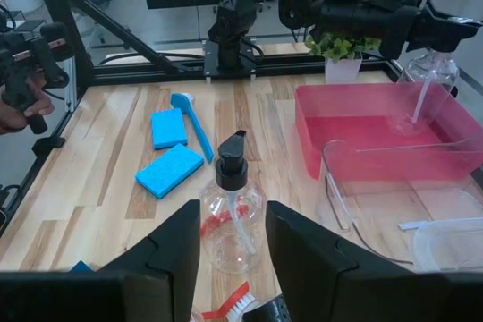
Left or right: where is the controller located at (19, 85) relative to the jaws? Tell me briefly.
My answer: left.
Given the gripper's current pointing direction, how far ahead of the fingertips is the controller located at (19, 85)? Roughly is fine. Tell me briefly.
Around 12 inches forward.
